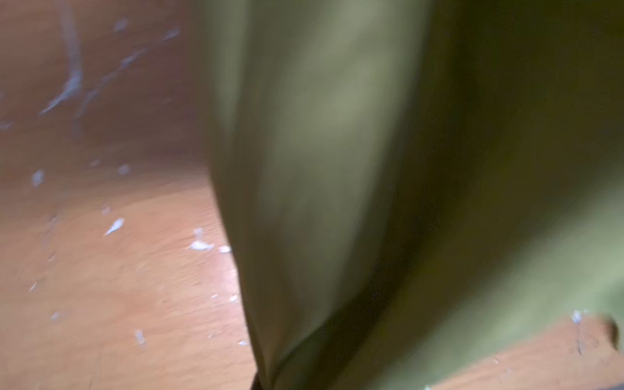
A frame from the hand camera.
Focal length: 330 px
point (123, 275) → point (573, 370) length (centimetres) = 30.0
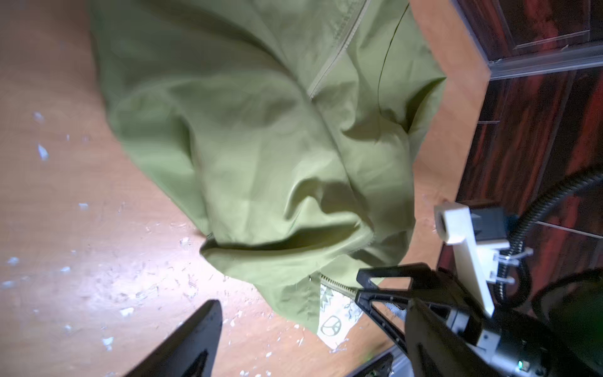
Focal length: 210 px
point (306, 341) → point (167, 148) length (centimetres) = 32.6
